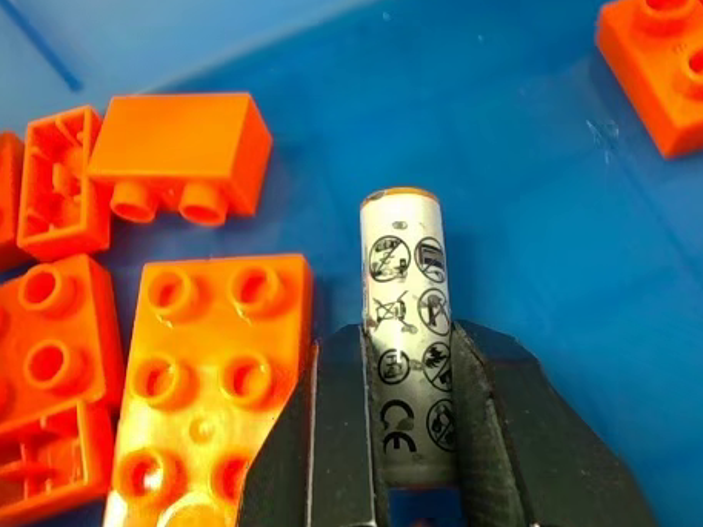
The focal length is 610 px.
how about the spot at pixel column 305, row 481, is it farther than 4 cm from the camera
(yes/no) Yes.
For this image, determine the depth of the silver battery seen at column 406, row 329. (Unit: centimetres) 10 cm.
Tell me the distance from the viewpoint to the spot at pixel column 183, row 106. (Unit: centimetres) 13 cm.
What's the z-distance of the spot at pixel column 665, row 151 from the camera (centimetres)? 12 cm.
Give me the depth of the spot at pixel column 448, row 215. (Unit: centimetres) 13 cm.
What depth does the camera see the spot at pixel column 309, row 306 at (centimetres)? 12 cm.
